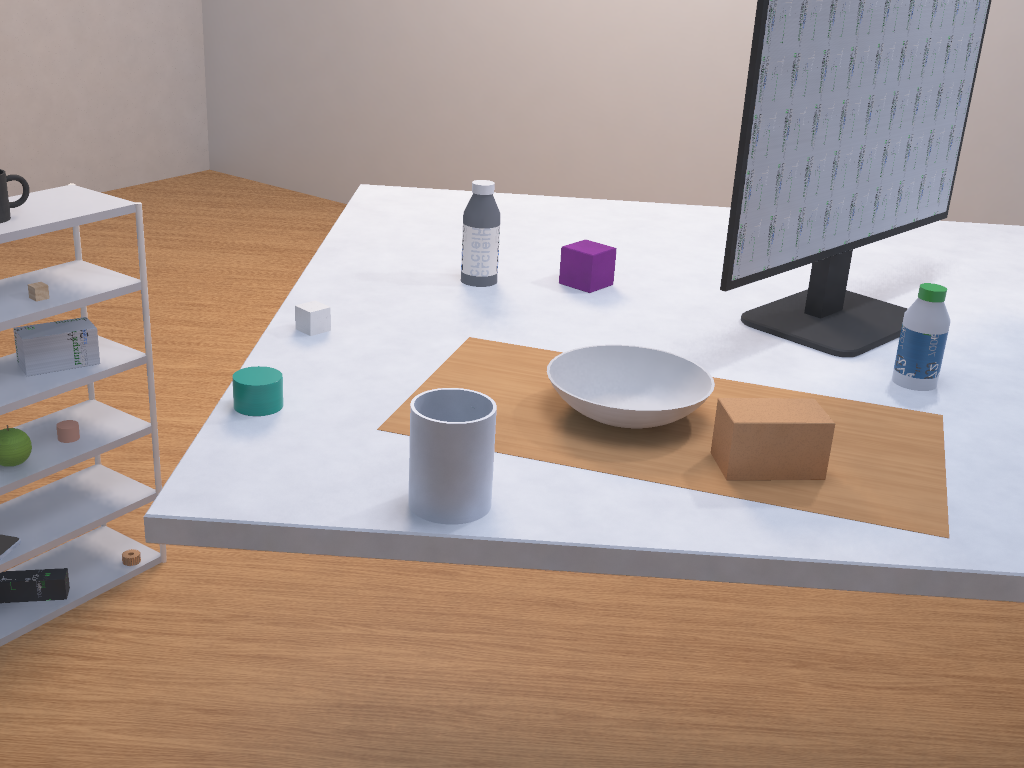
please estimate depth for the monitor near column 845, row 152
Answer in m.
1.44 metres.
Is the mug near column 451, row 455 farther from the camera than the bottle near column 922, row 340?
No.
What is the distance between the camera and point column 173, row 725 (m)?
1.92 metres.
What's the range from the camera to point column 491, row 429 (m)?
1.02 metres.
